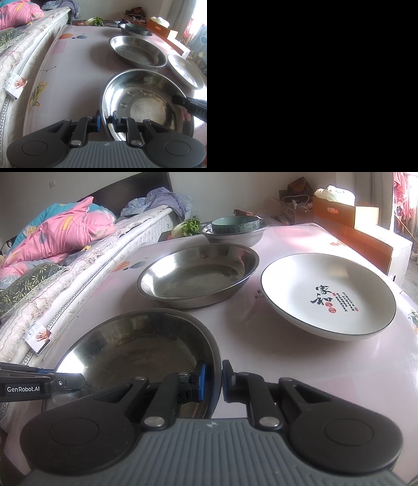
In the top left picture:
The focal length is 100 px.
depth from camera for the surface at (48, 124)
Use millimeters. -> Depth: 146 mm.
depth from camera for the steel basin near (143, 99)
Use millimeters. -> Depth: 192 mm.
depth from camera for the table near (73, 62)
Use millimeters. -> Depth: 262 mm.
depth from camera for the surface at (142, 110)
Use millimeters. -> Depth: 176 mm.
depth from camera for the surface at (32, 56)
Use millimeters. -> Depth: 322 mm.
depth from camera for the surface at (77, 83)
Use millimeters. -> Depth: 215 mm.
